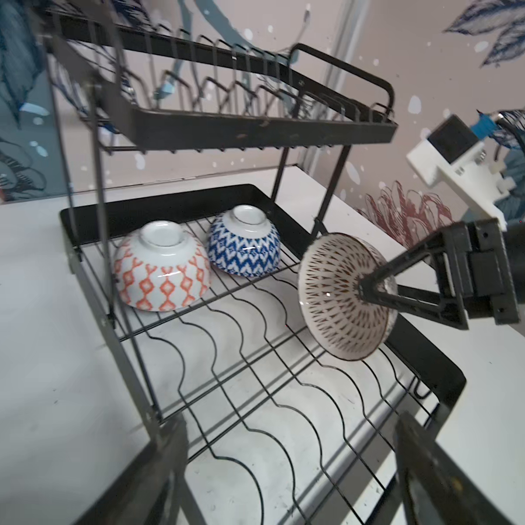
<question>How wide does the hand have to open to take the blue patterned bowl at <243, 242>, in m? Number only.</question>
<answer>0.095</answer>
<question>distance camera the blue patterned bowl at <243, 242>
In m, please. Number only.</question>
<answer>0.387</answer>
